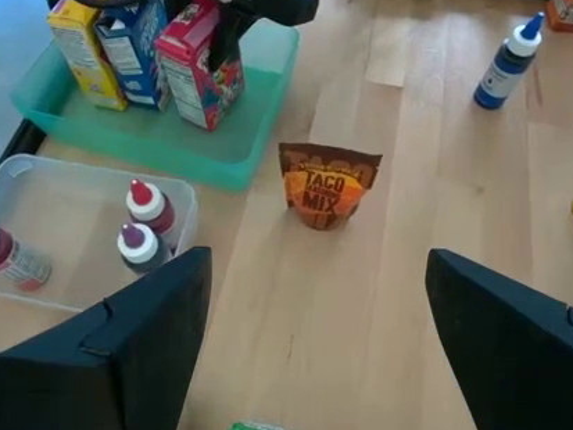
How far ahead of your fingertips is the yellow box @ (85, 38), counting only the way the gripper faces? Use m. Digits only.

0.341

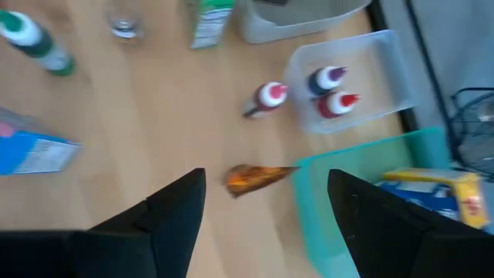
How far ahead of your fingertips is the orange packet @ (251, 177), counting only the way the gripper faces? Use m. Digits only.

0.162

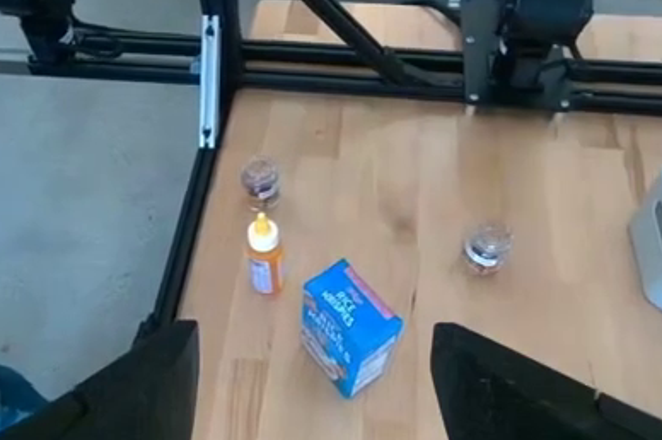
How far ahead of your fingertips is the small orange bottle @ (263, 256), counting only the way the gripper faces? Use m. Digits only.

0.383

